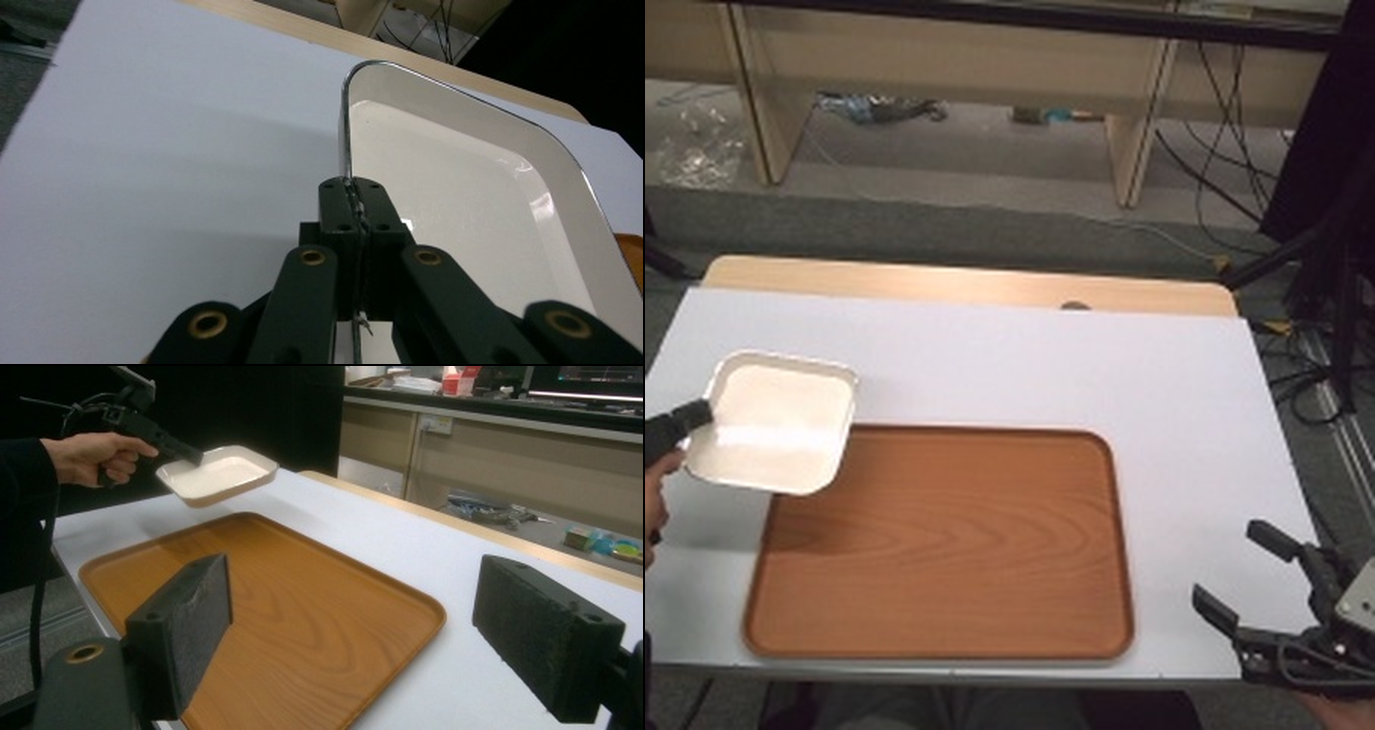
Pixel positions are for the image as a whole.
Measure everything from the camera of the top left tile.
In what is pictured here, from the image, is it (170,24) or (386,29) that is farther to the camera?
(386,29)

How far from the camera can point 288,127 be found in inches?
10.39

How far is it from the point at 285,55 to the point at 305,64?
21 millimetres

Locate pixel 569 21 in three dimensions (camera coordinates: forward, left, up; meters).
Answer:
(1.147, -0.871, 0.563)

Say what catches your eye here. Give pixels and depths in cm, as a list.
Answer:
- white dish (462,205): 16.1 cm

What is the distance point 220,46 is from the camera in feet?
0.956

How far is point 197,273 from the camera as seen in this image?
6.80 inches

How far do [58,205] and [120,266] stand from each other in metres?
0.047

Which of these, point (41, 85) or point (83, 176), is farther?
point (41, 85)

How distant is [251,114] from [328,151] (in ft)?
0.220

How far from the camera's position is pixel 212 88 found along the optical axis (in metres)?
0.257

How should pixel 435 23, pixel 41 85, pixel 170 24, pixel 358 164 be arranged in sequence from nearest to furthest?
pixel 358 164
pixel 41 85
pixel 170 24
pixel 435 23

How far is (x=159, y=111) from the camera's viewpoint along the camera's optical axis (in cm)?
22.4

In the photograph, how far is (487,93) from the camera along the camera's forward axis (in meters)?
0.528

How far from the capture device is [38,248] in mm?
153

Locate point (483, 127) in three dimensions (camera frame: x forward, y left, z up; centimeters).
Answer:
(18.0, -8.9, 3.0)

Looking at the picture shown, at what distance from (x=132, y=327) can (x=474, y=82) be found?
55.4 cm

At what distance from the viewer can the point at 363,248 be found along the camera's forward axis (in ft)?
0.237
